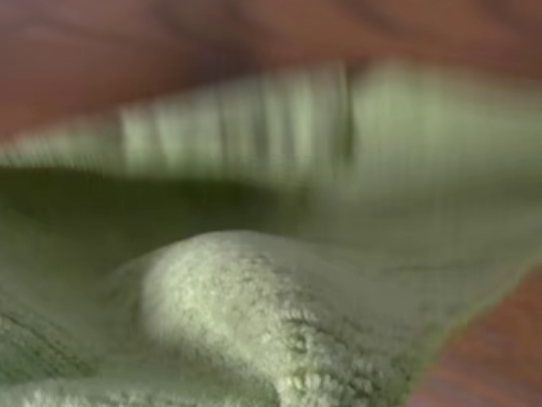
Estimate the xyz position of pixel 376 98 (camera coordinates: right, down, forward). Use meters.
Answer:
(0.063, -0.062, 0.313)

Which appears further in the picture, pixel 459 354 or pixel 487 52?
pixel 487 52

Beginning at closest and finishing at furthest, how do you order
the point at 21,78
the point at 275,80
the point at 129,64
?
1. the point at 275,80
2. the point at 129,64
3. the point at 21,78

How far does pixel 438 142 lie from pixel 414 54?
6.7cm

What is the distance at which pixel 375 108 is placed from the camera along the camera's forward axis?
31.0 cm

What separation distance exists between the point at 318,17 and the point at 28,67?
1.150ft

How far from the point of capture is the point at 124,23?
1.634 feet

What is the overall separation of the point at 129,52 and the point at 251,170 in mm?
225

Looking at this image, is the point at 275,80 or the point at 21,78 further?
the point at 21,78

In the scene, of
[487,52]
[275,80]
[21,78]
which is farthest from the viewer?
[21,78]

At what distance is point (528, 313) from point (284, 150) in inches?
6.38

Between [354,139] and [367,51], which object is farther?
[367,51]

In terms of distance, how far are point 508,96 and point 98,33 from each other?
1.276 ft

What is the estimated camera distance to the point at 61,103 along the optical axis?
1.700 feet

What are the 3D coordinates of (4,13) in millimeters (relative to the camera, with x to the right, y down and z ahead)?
(-307, -218, 644)

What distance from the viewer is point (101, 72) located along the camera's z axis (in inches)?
19.48

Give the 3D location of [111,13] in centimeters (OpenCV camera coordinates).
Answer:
(-14.8, -17.6, 51.5)

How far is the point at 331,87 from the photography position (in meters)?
0.337

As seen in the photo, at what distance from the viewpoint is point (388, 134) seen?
29.9 centimetres

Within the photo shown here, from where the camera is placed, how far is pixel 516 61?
11.04 inches

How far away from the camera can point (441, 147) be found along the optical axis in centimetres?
28.0

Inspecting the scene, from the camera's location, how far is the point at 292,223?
305 millimetres

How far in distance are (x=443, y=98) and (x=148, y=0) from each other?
1.004 ft
